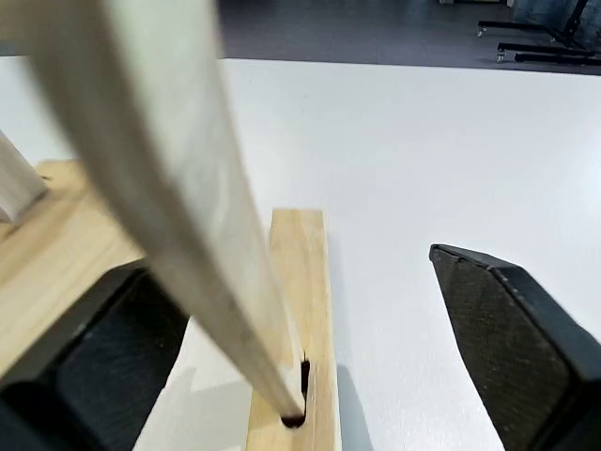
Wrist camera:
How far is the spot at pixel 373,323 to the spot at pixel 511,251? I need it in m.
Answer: That's roughly 0.11 m.
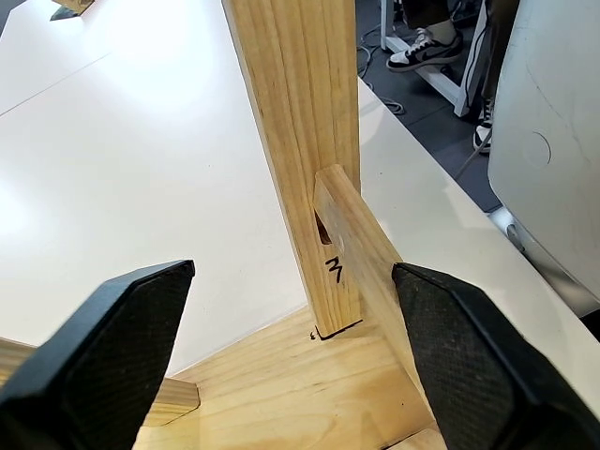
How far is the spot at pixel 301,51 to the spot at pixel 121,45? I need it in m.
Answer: That's roughly 0.68 m.
